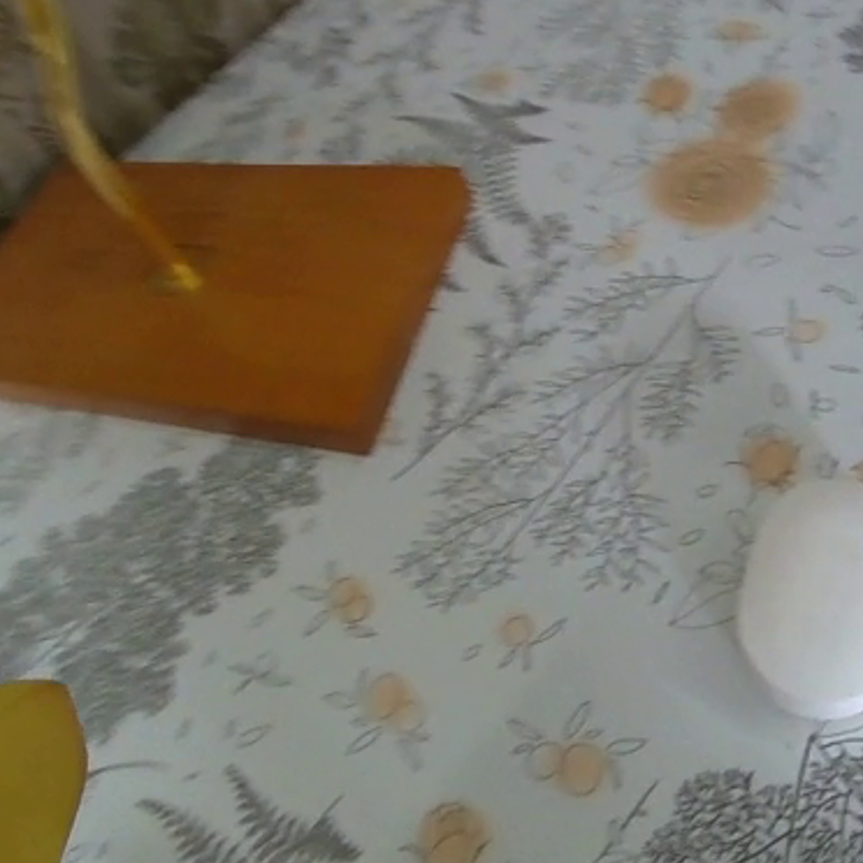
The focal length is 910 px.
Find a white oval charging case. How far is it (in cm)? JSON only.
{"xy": [829, 592], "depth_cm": 21.9}
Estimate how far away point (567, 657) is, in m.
0.254
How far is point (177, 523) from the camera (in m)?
0.314
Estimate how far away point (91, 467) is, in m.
0.338
